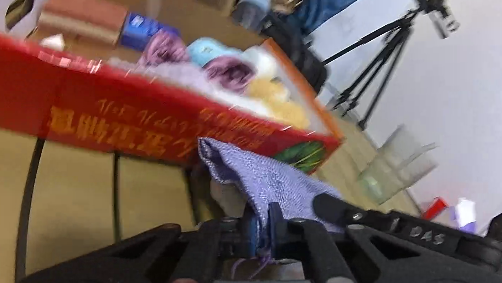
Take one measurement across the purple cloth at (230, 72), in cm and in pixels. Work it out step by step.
True span ≈ 4.4 cm
Edges: (210, 60), (248, 83)
Span in pixels = √((248 − 210)² + (83 − 60)²) = 44 px
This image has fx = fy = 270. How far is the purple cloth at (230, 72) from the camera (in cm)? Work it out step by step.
Depth = focal length × true span ÷ span in pixels = 270 × 4.4 ÷ 44 = 27.0 cm
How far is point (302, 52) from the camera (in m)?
0.459
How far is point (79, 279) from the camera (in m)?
0.051
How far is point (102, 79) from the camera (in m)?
0.119
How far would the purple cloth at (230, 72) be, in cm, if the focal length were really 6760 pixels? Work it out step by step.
Depth = focal length × true span ÷ span in pixels = 6760 × 4.4 ÷ 44 = 676.0 cm
